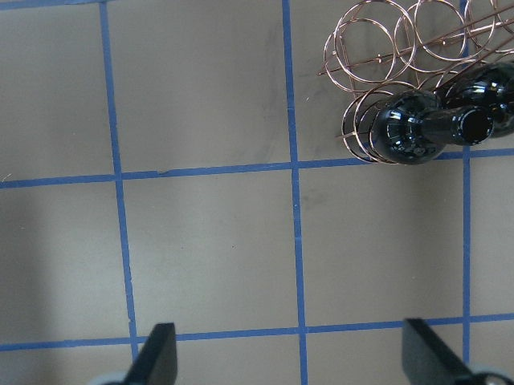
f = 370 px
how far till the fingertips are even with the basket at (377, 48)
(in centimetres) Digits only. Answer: 35.5
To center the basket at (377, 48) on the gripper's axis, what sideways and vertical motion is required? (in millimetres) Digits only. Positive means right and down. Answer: (145, -219)
